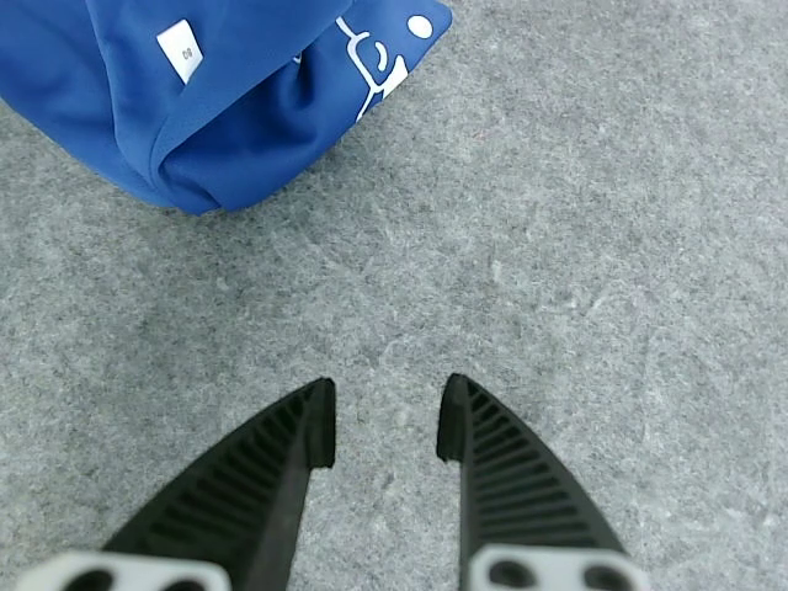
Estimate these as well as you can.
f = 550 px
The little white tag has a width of 11 mm.
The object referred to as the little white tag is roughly 16 mm long.
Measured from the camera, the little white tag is 194 mm away.
